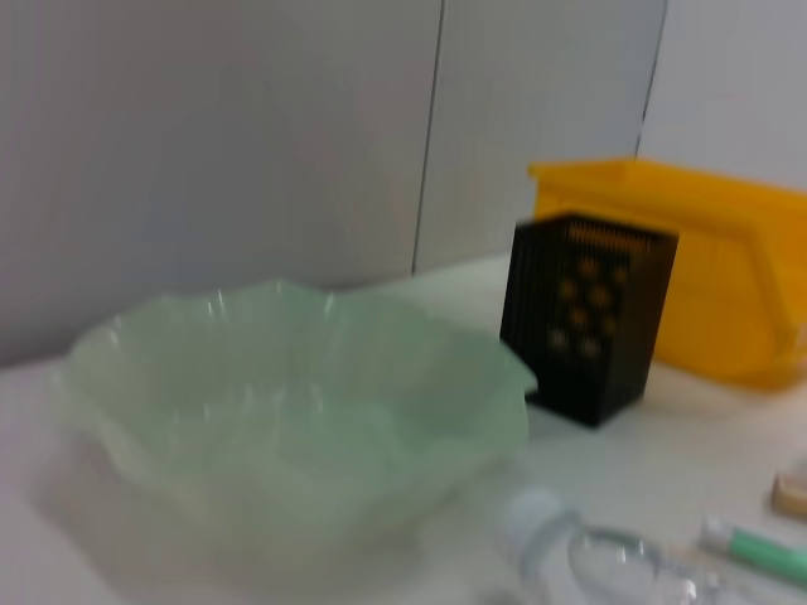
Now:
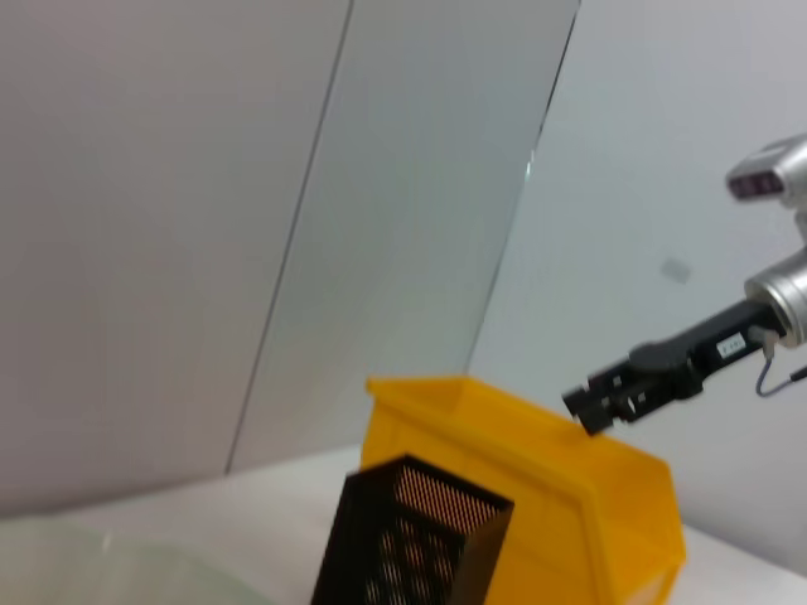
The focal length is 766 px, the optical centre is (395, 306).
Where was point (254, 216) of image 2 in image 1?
[404, 23]
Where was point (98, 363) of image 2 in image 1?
[293, 173]
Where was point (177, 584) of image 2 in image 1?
[388, 322]
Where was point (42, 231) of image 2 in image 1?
[231, 53]
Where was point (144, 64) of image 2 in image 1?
out of view
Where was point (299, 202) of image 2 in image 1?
[444, 5]
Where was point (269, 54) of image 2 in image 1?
out of view
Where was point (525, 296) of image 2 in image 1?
[687, 85]
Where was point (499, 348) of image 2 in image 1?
[664, 144]
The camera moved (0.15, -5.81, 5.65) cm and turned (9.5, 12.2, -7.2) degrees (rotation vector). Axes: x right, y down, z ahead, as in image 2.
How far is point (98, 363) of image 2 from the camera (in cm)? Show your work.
Match in image 1: (293, 173)
Lens distortion: small
Without the rotation = (293, 173) rotated by (-9.5, -12.2, 7.2) degrees = (133, 275)
Disparity in y = 275 - 363 = -88 px
Pixels from centre = 275 - 306 = -31 px
Depth = (focal length * move down - pixels from centre * move ahead) / disparity = (766 * (-5.81) - (-31) * 5.65) / (-88) = (-4450.46 - (-175.15)) / (-88) = -4275.31 / (-88) = 48.6 cm
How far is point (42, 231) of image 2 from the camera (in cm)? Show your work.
Match in image 1: (231, 53)
Lens distortion: small
Without the rotation = (231, 53) rotated by (-9.5, -12.2, 7.2) degrees = (88, 147)
Disparity in y = 147 - 231 = -84 px
Pixels from centre = 147 - 306 = -159 px
Depth = (focal length * move down - pixels from centre * move ahead) / disparity = (766 * (-5.81) - (-159) * 5.65) / (-84) = (-4450.46 - (-898.35)) / (-84) = -3552.11 / (-84) = 42.3 cm
